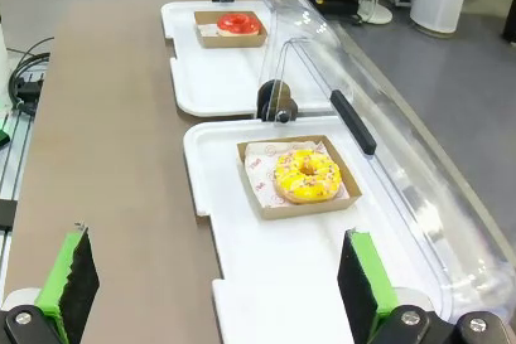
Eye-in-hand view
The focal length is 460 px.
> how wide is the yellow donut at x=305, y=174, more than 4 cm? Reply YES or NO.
YES.
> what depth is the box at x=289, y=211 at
Depth: 57.4 cm.
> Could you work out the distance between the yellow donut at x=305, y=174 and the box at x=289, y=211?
Looks like 6.7 cm.
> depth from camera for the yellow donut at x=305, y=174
About 61.6 cm.
